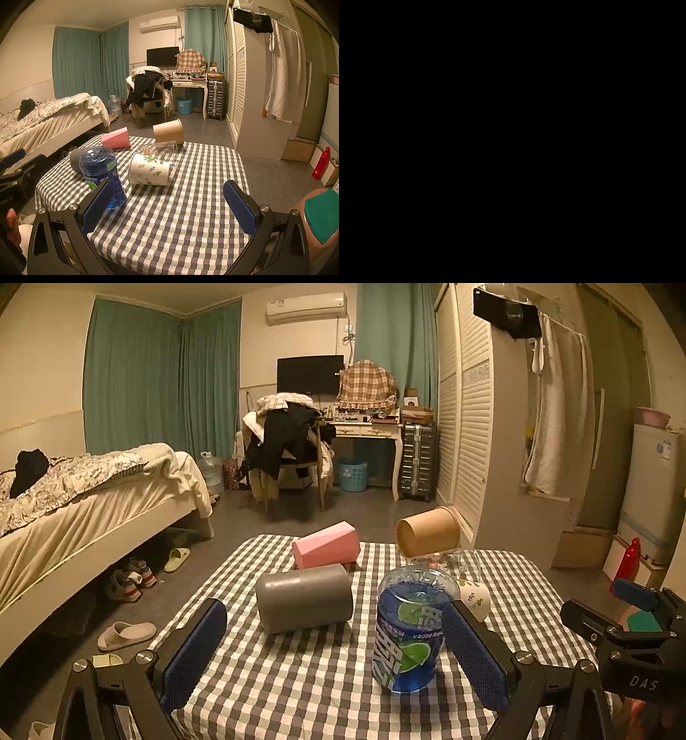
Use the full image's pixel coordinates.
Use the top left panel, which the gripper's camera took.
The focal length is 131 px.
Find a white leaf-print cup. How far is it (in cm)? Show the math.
Position in the image: (149, 170)
Edge pixels: (128, 167), (168, 174)
Apparent size = √((168 - 128)² + (174 - 167)²) = 41 px
Real size ≈ 8.1 cm
Distance from the camera = focal length · real size / apparent size = 131 · 8.1 / 41 = 25.9 cm
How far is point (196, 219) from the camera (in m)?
0.201
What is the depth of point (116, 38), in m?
2.426
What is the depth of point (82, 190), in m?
0.248
